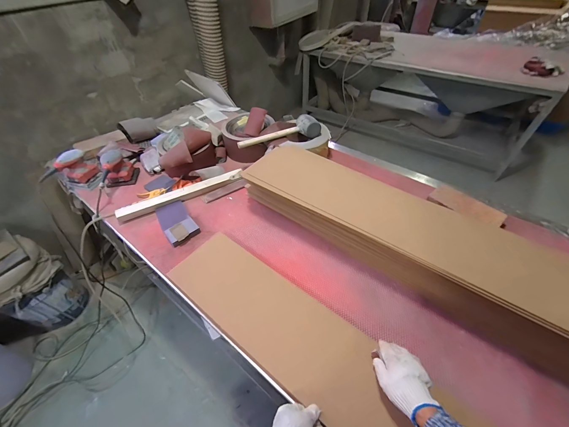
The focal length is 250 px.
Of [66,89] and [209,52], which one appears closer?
[66,89]

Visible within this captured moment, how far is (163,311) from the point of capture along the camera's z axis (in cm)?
151.2

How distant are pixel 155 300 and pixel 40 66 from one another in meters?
1.345

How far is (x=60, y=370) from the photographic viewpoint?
1.256m

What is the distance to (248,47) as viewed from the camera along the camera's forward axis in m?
2.135

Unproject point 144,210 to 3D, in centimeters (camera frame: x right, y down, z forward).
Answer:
(-53.4, -1.2, 96.1)

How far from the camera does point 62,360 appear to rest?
129.2cm

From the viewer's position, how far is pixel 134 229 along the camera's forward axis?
2.929 feet

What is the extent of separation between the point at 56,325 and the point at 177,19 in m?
1.943

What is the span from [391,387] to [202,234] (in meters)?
0.671

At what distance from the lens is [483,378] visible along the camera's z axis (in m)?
0.575

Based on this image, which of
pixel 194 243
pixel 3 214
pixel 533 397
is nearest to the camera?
pixel 533 397

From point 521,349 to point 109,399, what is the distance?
1586mm

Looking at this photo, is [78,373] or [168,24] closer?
[78,373]

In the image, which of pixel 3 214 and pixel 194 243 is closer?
pixel 194 243

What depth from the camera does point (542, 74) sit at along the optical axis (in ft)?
5.272

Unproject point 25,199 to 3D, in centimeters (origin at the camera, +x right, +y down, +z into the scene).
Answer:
(-141.0, -7.7, 137.0)

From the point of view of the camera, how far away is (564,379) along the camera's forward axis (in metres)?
0.556

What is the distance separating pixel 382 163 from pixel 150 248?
0.976 metres

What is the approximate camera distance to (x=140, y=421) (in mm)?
1197

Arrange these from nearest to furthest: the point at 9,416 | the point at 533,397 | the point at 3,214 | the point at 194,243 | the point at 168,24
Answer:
the point at 533,397 < the point at 194,243 < the point at 9,416 < the point at 3,214 < the point at 168,24

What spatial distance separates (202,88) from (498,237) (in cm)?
167.3

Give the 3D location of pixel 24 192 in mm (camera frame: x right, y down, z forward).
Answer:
(-1404, -115, 1356)
